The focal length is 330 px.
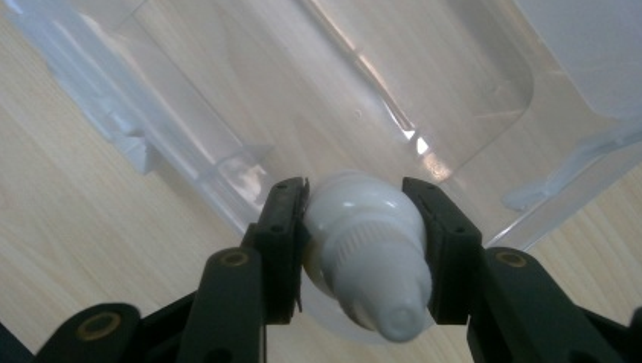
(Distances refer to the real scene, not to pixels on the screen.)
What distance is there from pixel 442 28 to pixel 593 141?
130 mm

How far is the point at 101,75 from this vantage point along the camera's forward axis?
11.8 centimetres

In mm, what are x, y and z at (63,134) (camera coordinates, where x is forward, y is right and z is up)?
(219, -171, 31)

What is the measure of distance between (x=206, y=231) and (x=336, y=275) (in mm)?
177

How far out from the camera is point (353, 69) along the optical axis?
0.21 metres

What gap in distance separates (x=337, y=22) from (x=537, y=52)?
133mm

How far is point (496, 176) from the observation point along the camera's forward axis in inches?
8.93

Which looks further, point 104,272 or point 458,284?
point 104,272

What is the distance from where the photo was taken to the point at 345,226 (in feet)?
0.26

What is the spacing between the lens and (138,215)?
0.23m

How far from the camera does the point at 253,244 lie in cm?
7.7

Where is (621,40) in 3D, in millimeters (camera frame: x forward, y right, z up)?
(215, 196, 92)

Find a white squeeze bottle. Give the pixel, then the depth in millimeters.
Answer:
(368, 263), 69 millimeters

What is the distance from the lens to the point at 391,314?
0.06 metres

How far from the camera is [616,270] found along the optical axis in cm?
23.7

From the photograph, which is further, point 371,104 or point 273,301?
point 371,104

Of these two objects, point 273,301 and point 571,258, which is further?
point 571,258

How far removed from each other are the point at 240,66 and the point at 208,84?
24 mm
